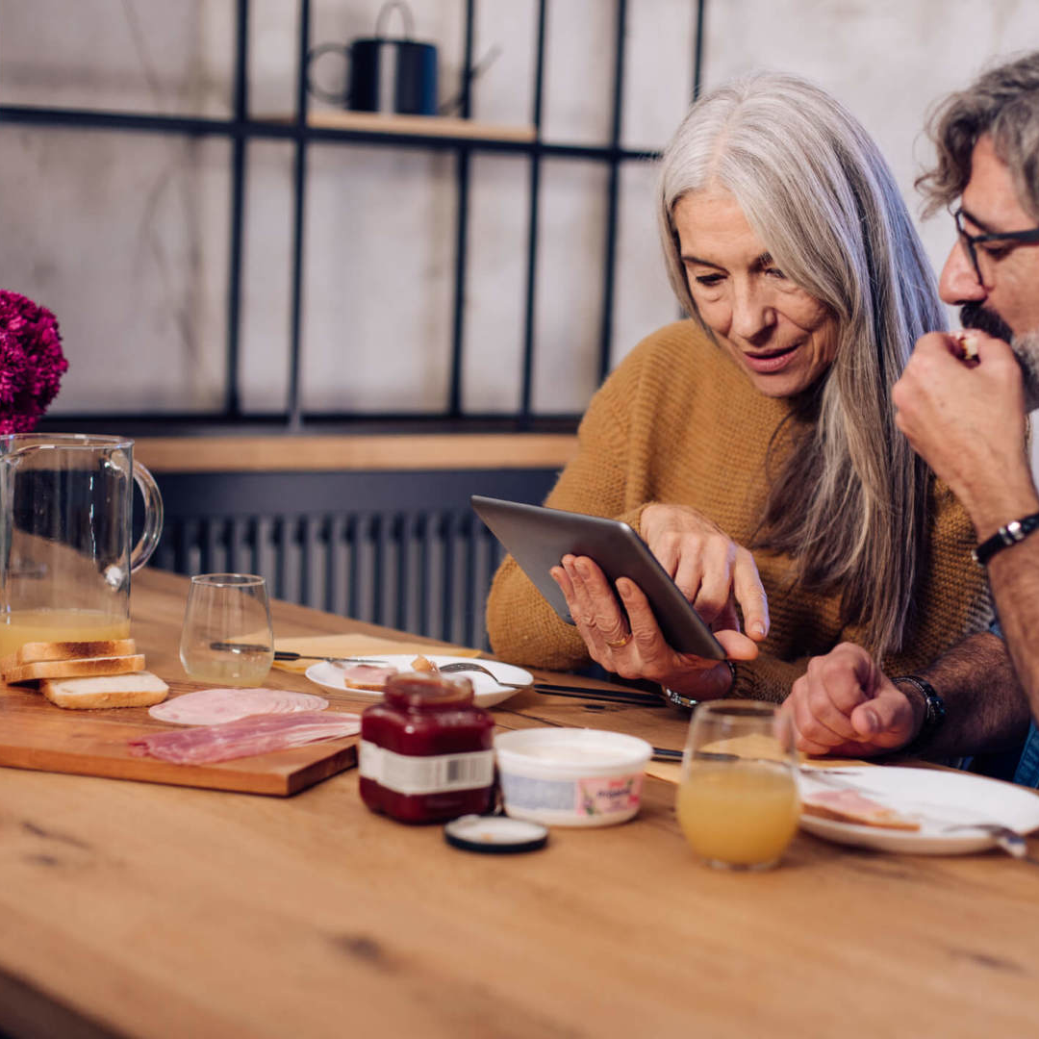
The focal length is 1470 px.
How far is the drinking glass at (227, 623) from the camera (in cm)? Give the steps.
Edges: (227, 573), (227, 685)
True span ≈ 10.6 cm
Apparent span = 685 - 573 = 112 px
Distance from the camera = focal length × true span / apparent span = 1470 × 10.6 / 112 = 139.1 cm
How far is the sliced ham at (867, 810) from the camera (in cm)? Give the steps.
Edges: (801, 802), (919, 824)
True span ≈ 8.9 cm
Apparent span = √((919 - 801)² + (824 - 802)²) = 120 px
Distance from the camera = focal length × true span / apparent span = 1470 × 8.9 / 120 = 109.0 cm
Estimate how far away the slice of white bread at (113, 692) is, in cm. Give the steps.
Edges: (43, 693), (169, 686)
True span ≈ 11.3 cm
Apparent span = √((169 - 43)² + (693 - 686)²) = 126 px
Distance from the camera = focal length × true span / apparent span = 1470 × 11.3 / 126 = 131.8 cm
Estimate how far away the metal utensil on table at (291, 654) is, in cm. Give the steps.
Edges: (210, 644), (351, 660)
True span ≈ 13.5 cm
Apparent span = √((351 - 210)² + (660 - 644)²) = 142 px
Distance from the camera = focal length × true span / apparent span = 1470 × 13.5 / 142 = 139.8 cm
